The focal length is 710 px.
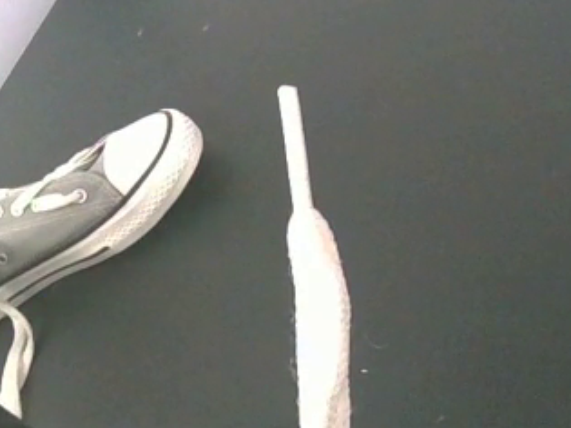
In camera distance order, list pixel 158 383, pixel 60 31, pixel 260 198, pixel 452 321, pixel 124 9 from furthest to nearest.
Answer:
1. pixel 60 31
2. pixel 124 9
3. pixel 260 198
4. pixel 158 383
5. pixel 452 321

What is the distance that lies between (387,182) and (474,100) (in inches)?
2.53

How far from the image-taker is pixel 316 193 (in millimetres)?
417

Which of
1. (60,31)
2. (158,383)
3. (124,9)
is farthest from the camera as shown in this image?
(60,31)

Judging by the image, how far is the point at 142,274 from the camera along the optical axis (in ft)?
1.51

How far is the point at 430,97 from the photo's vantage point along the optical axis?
16.16 inches

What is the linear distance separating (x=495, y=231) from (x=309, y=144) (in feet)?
0.48

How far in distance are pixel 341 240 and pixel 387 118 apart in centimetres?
8.2

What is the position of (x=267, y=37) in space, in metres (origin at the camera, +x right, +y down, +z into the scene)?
(-0.013, -0.127, 0.535)

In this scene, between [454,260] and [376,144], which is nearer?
[454,260]

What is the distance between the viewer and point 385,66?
1.468 feet

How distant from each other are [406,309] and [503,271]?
1.91 inches

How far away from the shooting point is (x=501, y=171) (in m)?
0.35

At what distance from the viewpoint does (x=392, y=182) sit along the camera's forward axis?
0.39 meters

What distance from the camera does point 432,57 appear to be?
1.405ft

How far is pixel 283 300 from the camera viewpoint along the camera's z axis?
384 millimetres

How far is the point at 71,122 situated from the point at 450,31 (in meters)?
0.34

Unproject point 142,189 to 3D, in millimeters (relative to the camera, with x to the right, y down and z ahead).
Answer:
(-89, -14, 451)

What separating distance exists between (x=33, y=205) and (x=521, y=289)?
1.022 ft

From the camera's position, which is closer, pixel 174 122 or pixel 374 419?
pixel 374 419

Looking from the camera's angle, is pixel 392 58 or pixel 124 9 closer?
pixel 392 58

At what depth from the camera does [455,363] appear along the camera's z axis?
30.8 cm

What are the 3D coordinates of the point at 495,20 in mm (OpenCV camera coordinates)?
(120, -109, 417)
